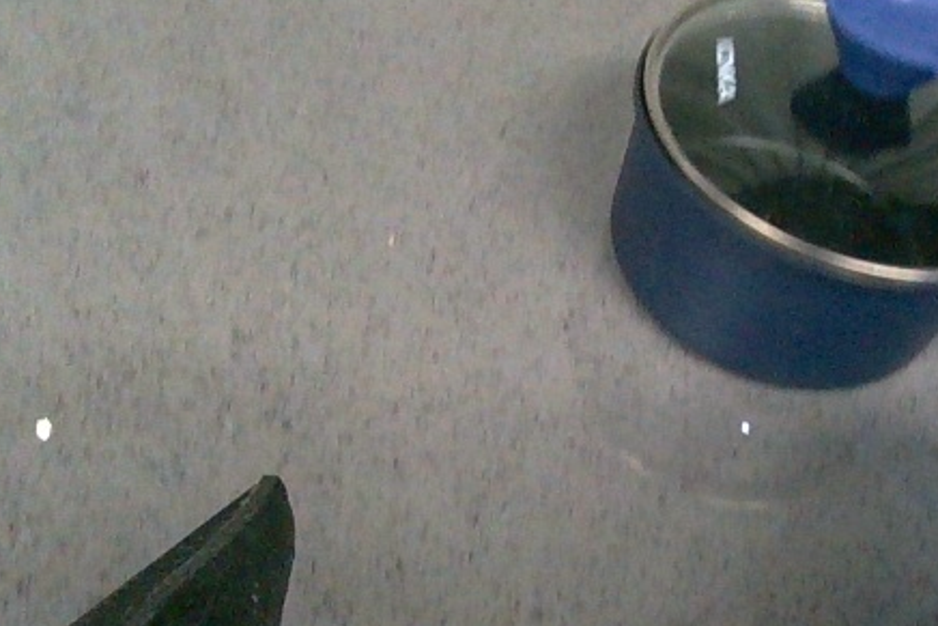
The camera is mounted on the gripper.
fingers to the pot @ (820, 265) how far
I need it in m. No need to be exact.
About 0.20 meters.
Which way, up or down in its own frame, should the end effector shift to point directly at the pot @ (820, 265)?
Down.
